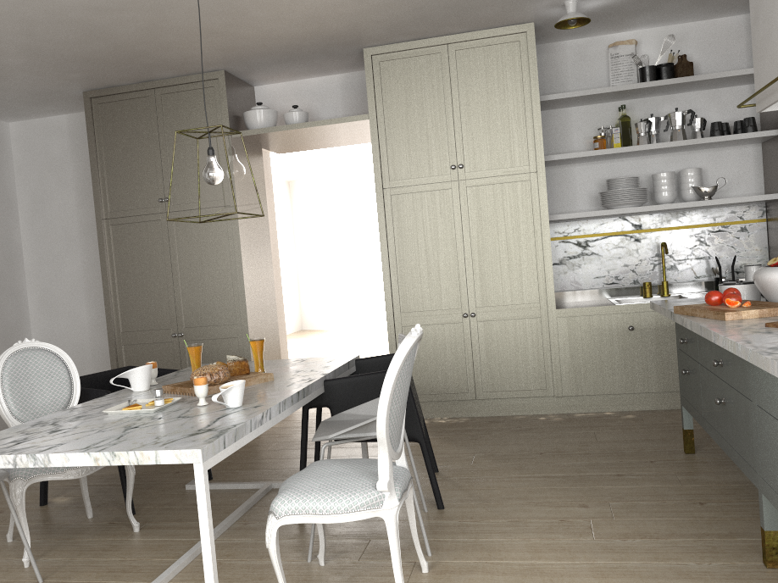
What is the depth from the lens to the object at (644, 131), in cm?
461.5
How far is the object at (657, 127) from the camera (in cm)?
473.4
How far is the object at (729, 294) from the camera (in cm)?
278.1
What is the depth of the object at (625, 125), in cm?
473.8
